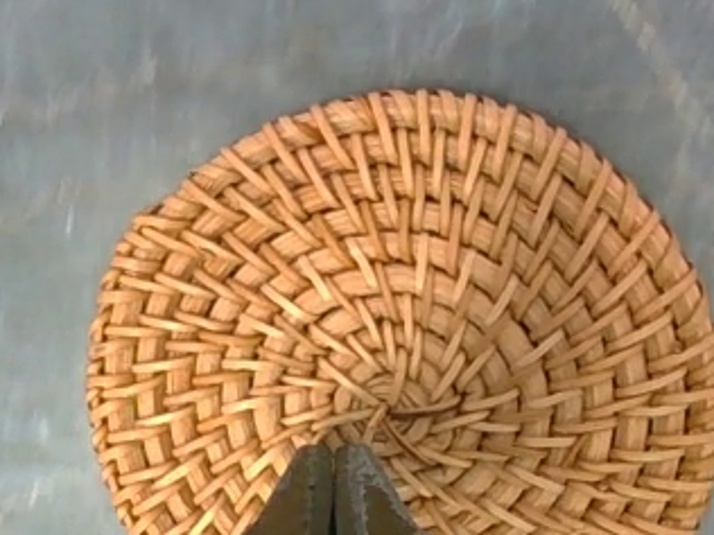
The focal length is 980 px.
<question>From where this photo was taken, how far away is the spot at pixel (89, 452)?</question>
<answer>About 0.163 m from the camera.</answer>
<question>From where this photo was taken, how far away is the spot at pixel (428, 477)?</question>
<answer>About 0.146 m from the camera.</answer>
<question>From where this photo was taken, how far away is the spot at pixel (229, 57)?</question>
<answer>About 0.153 m from the camera.</answer>
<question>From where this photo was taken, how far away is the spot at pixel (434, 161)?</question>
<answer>About 0.144 m from the camera.</answer>
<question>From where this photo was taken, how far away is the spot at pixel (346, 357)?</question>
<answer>About 0.146 m from the camera.</answer>
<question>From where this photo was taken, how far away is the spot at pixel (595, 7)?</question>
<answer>About 0.145 m from the camera.</answer>
